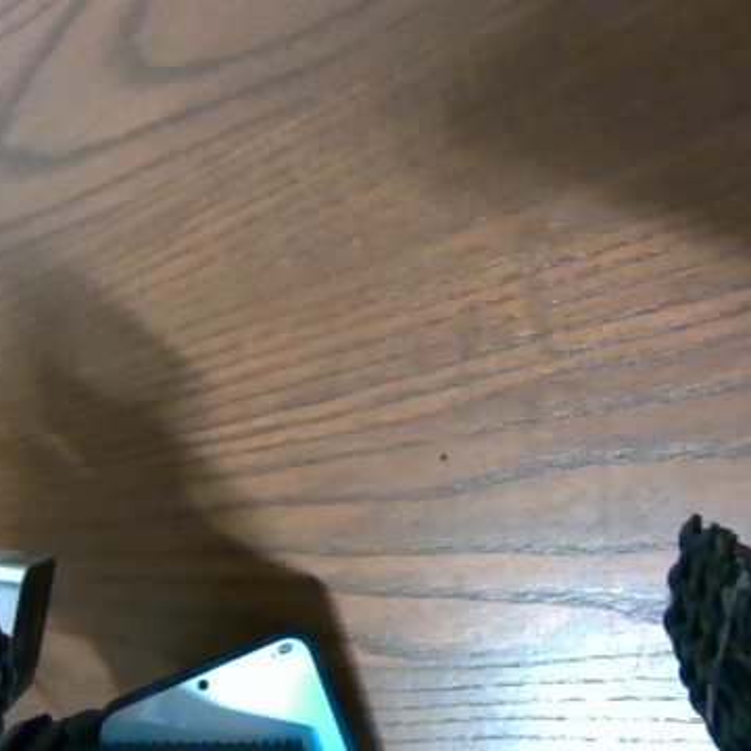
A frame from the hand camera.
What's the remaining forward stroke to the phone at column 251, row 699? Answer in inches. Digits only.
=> 3.5
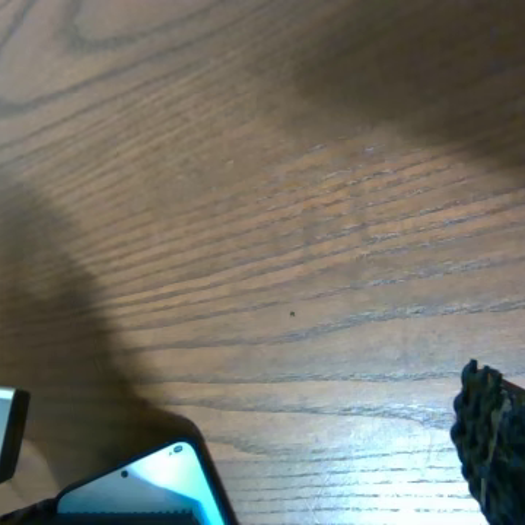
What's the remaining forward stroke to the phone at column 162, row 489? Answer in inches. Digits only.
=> 3.8
